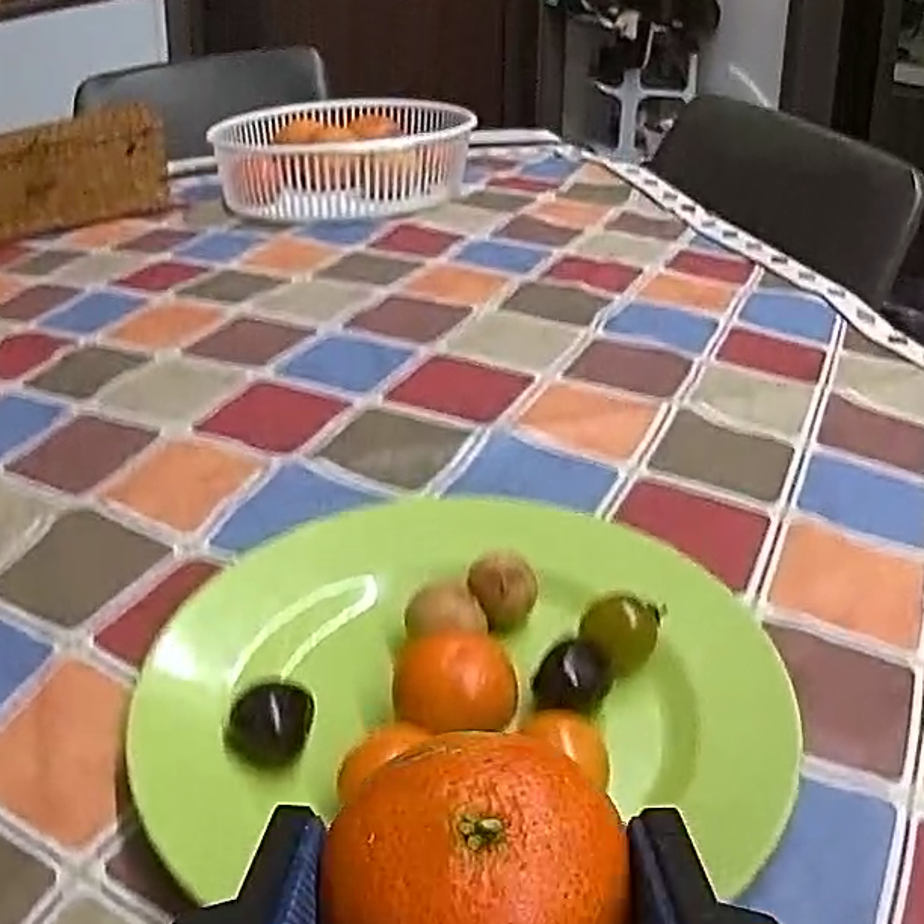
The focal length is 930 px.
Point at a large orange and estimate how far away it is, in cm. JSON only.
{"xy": [471, 894], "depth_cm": 9.8}
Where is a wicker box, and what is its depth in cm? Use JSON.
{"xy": [94, 165], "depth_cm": 77.7}
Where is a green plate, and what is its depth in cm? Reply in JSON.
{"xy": [698, 731], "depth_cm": 29.7}
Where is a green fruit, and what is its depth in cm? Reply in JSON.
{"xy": [615, 622], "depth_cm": 31.6}
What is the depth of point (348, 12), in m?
1.998
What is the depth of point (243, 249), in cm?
71.8
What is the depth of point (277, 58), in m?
1.139
